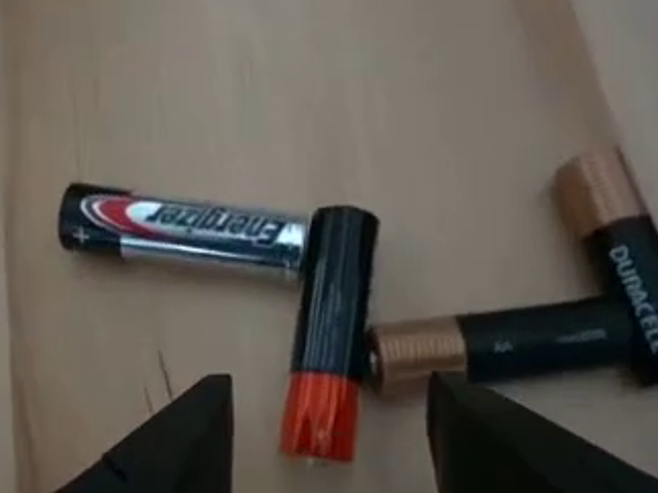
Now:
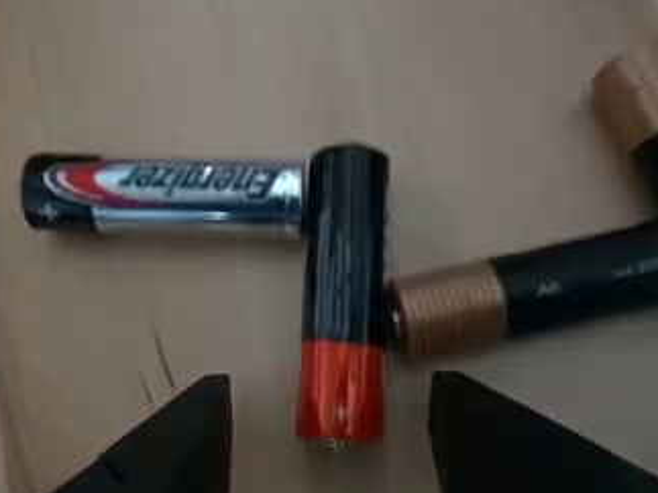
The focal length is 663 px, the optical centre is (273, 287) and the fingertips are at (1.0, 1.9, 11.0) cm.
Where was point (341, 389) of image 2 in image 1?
[322, 415]
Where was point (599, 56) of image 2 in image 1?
[562, 153]
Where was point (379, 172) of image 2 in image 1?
[371, 232]
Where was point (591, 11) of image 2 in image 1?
[559, 115]
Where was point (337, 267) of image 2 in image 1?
[327, 310]
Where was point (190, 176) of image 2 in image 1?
[209, 218]
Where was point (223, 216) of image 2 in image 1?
[233, 257]
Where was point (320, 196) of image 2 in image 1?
[319, 248]
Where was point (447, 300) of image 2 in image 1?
[417, 347]
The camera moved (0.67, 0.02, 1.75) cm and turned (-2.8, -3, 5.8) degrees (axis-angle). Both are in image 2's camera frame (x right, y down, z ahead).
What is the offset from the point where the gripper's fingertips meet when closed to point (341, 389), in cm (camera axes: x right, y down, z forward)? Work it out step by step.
In image 1: (322, 415)
Lens distortion: small
Corrected for the turn = (322, 415) rotated by (2.8, 3, -5.8) degrees = (368, 375)
Parallax in x = 368 - 341 = 27 px
Pixels from centre = 368 - 273 = 95 px
Depth = (focal length * move right - pixels from centre * move ahead) / parallax = (663 * 0.67 - 95 * 1.75) / 27 = (444.21 - 166.25) / 27 = 277.96 / 27 = 10.3 cm
Right of the camera = (x - centre x) * depth / focal length = (341 - 273) * 10.3 / 663 = 1.1 cm
Down from the camera = (y - centre y) * depth / focal length = (389 - 287) * 10.3 / 663 = 1.6 cm
Offset = (right, down, depth) - fingertips = (1.1, 1.6, 10.3) - (1.0, 1.9, 11.0) = (0.1, -0.3, -0.7) cm
Between the fingers? yes
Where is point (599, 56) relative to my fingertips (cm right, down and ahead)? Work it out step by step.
In image 1: (562, 153)
Lens distortion: small
Corrected for the turn = (562, 153) rotated by (2.8, 3, -5.8) degrees = (591, 84)
Parallax in y = 84 - 56 = 28 px
Pixels from centre = 84 - 287 = -203 px
Depth = (focal length * move down - pixels from centre * move ahead) / parallax = (663 * 0.02 - (-203) * 1.75) / 28 = (13.26 - (-355.25)) / 28 = 368.51 / 28 = 13.2 cm
Right of the camera = (x - centre x) * depth / focal length = (599 - 273) * 13.2 / 663 = 6.5 cm
Down from the camera = (y - centre y) * depth / focal length = (56 - 287) * 13.2 / 663 = -4.6 cm
Offset = (right, down, depth) - fingertips = (6.5, -4.6, 13.2) - (1.0, 1.9, 11.0) = (5.5, -6.5, 2.2) cm
Between the fingers? no
